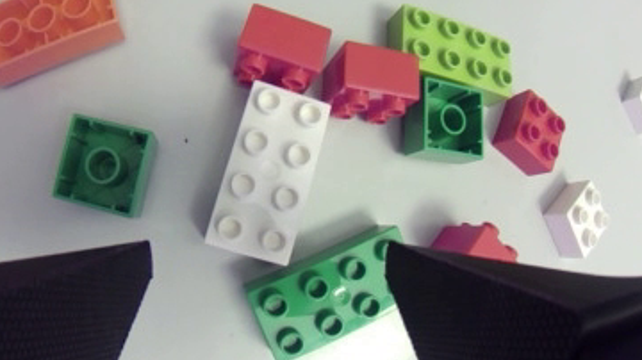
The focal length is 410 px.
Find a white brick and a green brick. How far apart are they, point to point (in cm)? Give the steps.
White brick: at (270, 171), depth ≈ 14.6 cm
Green brick: at (325, 291), depth ≈ 13.9 cm
Difference across the image ≈ 4.7 cm
Depth difference = 14.6 - 13.9 = 0.7 cm
Distance = √(difference across the image² + depth difference²) = √(4.7² + 0.7²) = 4.8 cm
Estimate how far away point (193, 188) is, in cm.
15.9
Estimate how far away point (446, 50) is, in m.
0.164
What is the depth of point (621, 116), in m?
0.214
